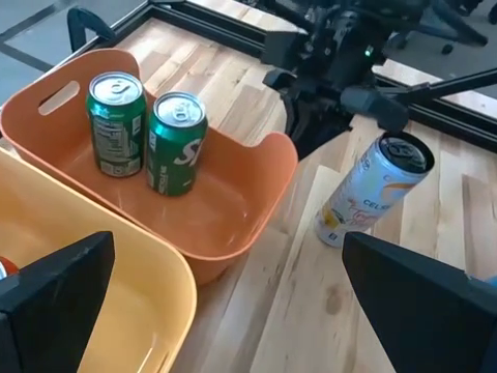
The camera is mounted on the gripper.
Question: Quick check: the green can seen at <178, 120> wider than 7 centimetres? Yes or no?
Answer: No.

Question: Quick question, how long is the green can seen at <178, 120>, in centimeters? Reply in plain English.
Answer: Around 12.7 centimetres long.

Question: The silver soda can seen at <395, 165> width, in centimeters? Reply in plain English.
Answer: About 5.3 centimetres across.

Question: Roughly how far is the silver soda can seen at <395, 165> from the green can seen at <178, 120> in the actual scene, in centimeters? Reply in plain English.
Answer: Approximately 21.0 centimetres.

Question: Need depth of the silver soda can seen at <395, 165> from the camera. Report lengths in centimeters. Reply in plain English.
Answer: 30.8 centimetres or so.

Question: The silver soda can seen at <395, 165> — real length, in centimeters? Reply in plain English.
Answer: I'd put the silver soda can seen at <395, 165> at 15.7 centimetres.

